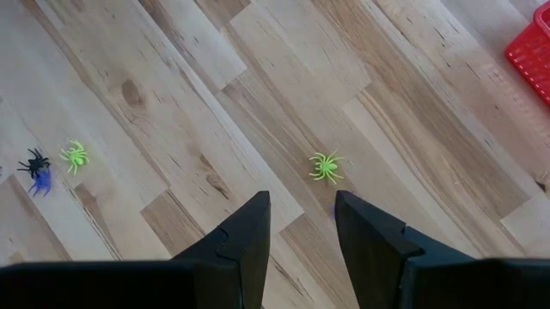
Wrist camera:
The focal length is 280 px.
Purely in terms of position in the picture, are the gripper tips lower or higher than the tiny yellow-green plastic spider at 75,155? lower
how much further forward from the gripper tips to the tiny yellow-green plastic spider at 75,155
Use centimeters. 17.5 centimeters
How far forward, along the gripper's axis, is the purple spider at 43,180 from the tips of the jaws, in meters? 0.168 meters
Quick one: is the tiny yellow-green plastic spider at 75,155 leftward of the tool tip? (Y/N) Y
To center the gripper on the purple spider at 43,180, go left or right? left
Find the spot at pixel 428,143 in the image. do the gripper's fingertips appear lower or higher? lower
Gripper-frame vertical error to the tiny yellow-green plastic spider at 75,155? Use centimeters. 4.7 centimeters down
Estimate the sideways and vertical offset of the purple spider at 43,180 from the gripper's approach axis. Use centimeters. 26.2 centimeters left, then 7.3 centimeters down
